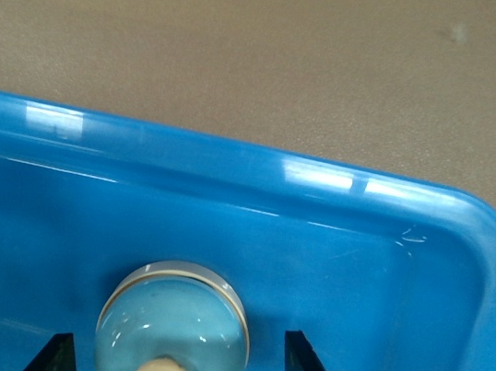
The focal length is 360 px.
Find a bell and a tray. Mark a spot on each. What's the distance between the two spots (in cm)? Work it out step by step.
Bell: at (171, 342), depth ≈ 12.3 cm
Tray: at (183, 170), depth ≈ 12.1 cm
Gap in the image plane ≈ 5.9 cm
Depth gap = 12.3 - 12.1 = 0.2 cm
Total distance = sqrt(gap in the image plane^2 + depth gap^2) = sqrt(5.9^2 + 0.2^2) = 5.9 cm
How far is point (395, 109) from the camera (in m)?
0.15
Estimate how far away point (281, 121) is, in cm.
14.9
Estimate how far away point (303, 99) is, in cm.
14.8
